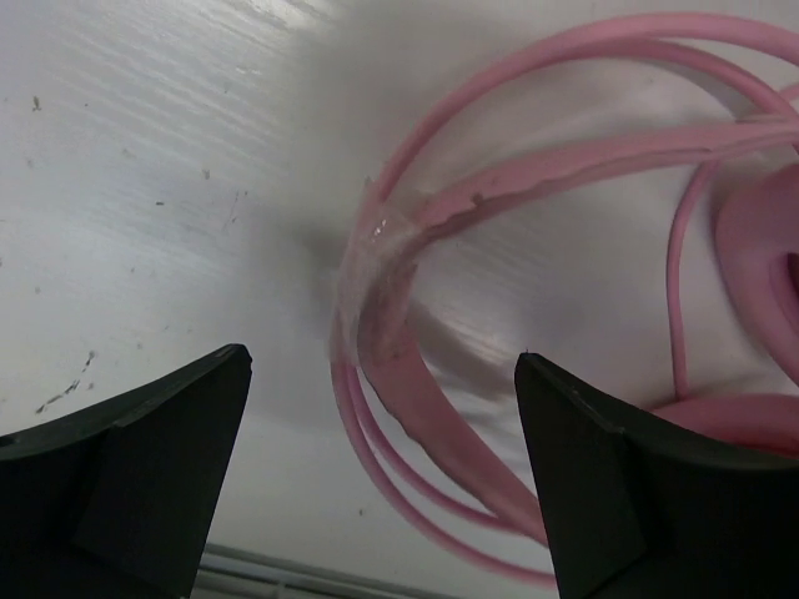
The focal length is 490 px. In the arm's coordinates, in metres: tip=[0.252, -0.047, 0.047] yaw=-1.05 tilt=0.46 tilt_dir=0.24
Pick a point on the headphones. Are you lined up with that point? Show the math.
Headphones: at (372, 342)
Where the gripper would land: (374, 325)
Offset right in the image ≈ -0.001 m
Offset up in the image ≈ -0.005 m
Image right, in the arm's axes = (cos(yaw), sin(yaw)) = (cos(-1.05), sin(-1.05)) = (0.498, -0.867)
Image up, in the arm's axes = (-sin(yaw), cos(yaw)) = (0.867, 0.498)
Move = offset right × image right + offset up × image up = -0.001 × (0.498, -0.867) + (-0.005) × (0.867, 0.498) = (-0.005, -0.002) m
Target = tip + move = (0.252, -0.047) + (-0.005, -0.002) = (0.247, -0.049) m
Length of the move = √((-0.005)² + (-0.002)²) = 0.005 m
Lined up (within 0.02 m)? 0.005 < 0.02, so yes
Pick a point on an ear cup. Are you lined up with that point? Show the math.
Ear cup: at (758, 221)
Where the gripper would land: (374, 325)
Offset right in the image ≈ 0.128 m
Offset up in the image ≈ 0.035 m
Image right, in the arm's axes = (cos(yaw), sin(yaw)) = (cos(-1.05), sin(-1.05)) = (0.498, -0.867)
Image up, in the arm's axes = (-sin(yaw), cos(yaw)) = (0.867, 0.498)
Move = offset right × image right + offset up × image up = 0.128 × (0.498, -0.867) + 0.035 × (0.867, 0.498) = (0.094, -0.094) m
Target = tip + move = (0.252, -0.047) + (0.094, -0.094) = (0.346, -0.141) m
Length of the move = √(0.094² + (-0.094)²) = 0.133 m
Lined up (within 0.02 m)? 0.133 ≥ 0.02, so no
